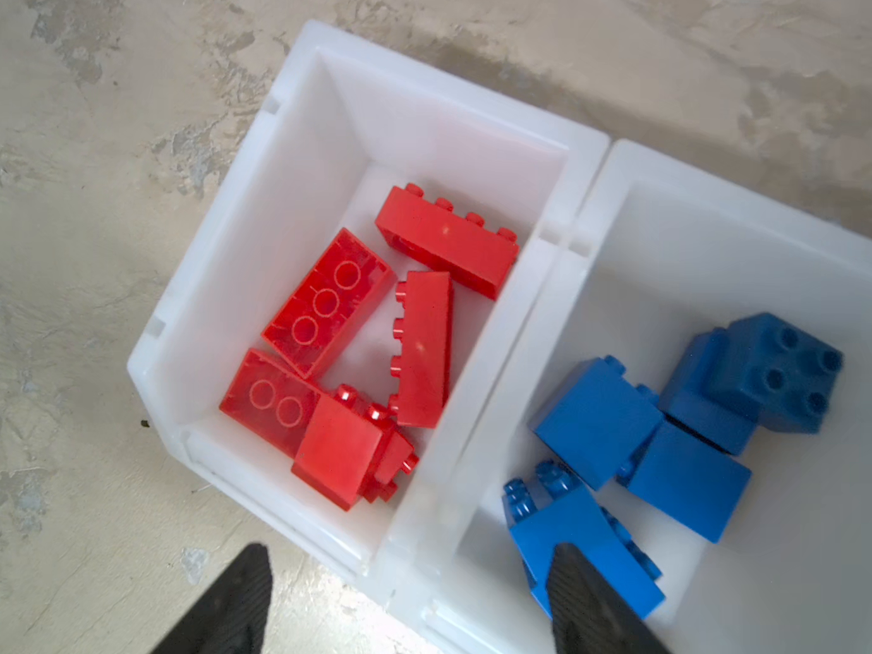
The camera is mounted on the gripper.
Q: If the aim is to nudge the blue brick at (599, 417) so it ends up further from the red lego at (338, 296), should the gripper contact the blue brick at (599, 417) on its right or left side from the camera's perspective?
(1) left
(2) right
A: (1) left
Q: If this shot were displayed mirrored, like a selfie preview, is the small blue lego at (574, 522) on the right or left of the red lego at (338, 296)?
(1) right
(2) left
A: (2) left
